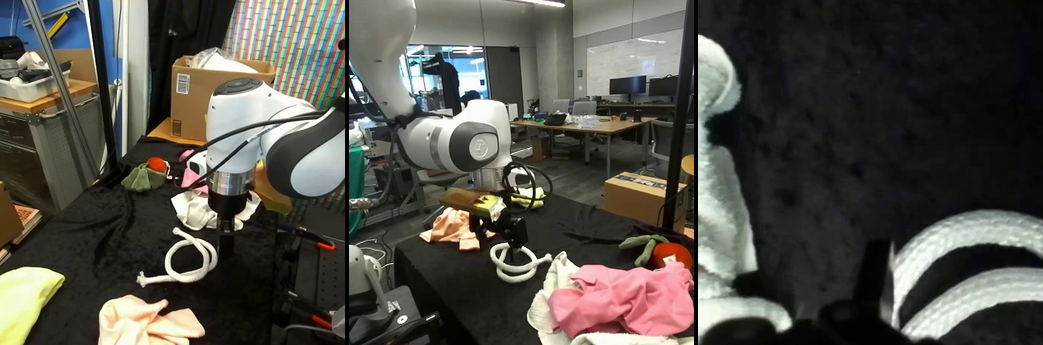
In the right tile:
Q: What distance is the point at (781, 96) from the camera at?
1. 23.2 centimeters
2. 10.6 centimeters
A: 1.
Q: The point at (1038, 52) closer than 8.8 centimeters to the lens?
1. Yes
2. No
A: 2.
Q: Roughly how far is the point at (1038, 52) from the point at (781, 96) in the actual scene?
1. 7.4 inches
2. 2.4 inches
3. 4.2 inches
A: 3.
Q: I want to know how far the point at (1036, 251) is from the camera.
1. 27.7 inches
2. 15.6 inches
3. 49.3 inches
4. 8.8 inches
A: 4.
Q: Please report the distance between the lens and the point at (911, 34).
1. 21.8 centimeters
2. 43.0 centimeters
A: 1.
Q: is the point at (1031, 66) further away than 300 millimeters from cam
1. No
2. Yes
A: 1.
